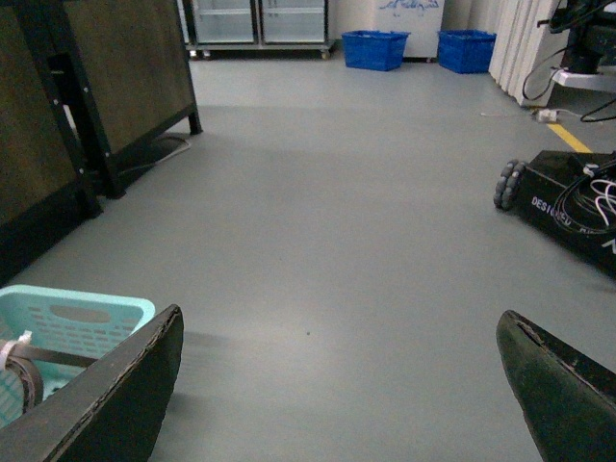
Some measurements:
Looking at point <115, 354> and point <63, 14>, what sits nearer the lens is point <115, 354>.
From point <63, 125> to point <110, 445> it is 1.290 m.
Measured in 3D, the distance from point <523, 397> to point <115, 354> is 0.091 m.
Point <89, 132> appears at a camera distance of 1.230 m.
